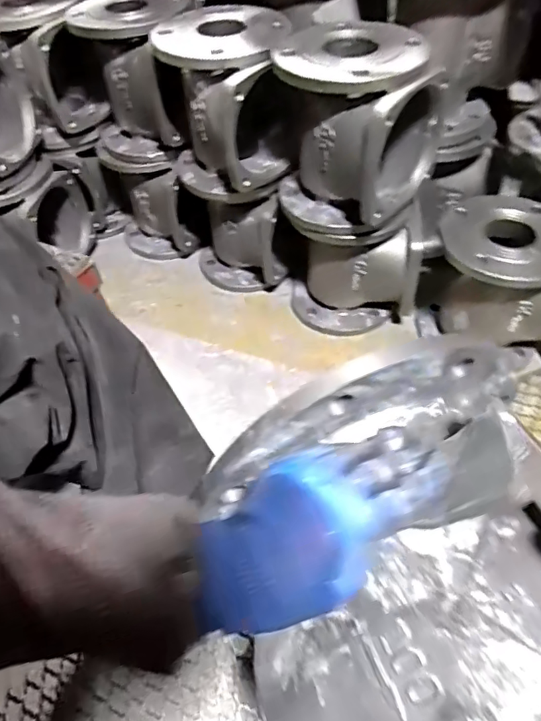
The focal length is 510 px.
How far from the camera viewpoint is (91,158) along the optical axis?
93.3 cm

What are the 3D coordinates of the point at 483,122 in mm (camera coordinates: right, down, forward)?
(312, -349, 748)

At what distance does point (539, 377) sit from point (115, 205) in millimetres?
837

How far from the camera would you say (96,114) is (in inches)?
34.65

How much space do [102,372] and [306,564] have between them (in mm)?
209

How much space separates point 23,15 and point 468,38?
633mm

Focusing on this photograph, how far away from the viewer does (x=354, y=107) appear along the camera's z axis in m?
0.56

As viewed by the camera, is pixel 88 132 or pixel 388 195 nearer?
pixel 388 195

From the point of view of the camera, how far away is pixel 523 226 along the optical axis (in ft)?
2.23

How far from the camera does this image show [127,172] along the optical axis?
2.836ft

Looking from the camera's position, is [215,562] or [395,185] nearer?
[215,562]

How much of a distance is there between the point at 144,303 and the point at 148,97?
33.4 centimetres

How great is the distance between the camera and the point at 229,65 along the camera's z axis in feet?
1.98

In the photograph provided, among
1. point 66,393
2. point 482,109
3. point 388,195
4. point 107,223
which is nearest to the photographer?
point 66,393

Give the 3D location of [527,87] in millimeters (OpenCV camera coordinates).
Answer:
(591, -627, 1172)

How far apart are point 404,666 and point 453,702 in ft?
0.10

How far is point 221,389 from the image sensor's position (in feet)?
2.57

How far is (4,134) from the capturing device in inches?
34.41

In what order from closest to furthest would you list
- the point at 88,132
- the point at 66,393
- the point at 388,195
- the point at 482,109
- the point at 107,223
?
the point at 66,393
the point at 388,195
the point at 482,109
the point at 88,132
the point at 107,223

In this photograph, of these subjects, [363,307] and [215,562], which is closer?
[215,562]

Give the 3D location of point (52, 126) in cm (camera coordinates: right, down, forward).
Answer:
(-37.7, -40.4, 88.2)

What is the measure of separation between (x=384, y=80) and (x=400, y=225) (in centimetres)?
20.8

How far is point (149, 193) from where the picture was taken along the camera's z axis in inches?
35.34
